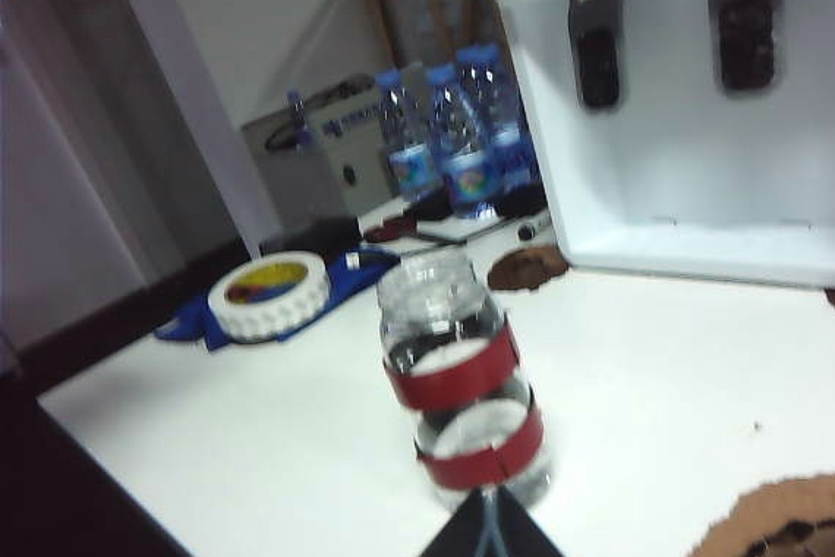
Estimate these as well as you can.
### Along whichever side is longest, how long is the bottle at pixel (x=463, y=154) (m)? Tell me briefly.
Best guess, 0.170 m.

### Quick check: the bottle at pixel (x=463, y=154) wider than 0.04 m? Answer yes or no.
Yes.

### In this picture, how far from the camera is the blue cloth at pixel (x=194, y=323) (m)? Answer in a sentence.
I'd say 0.723 m.

